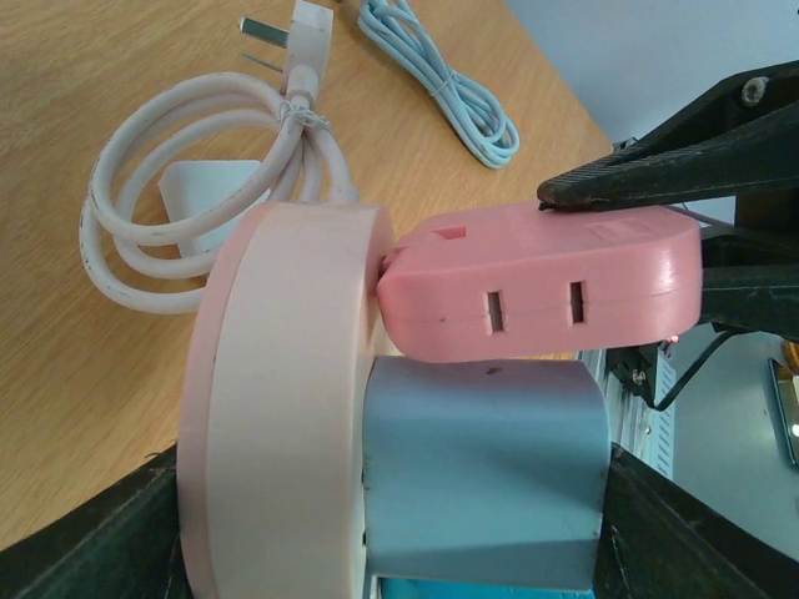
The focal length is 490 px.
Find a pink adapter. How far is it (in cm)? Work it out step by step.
Pixel: (503, 281)
Edge pixels: (379, 292), (700, 262)
Apparent size = √((700 - 379)² + (292 - 262)²) = 322 px
Real size ≈ 5.3 cm
Depth = focal length · real size / apparent size = 490 · 5.3 / 322 = 8.1 cm
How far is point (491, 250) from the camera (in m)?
0.085
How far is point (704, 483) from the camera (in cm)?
50.8
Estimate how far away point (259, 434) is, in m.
0.075
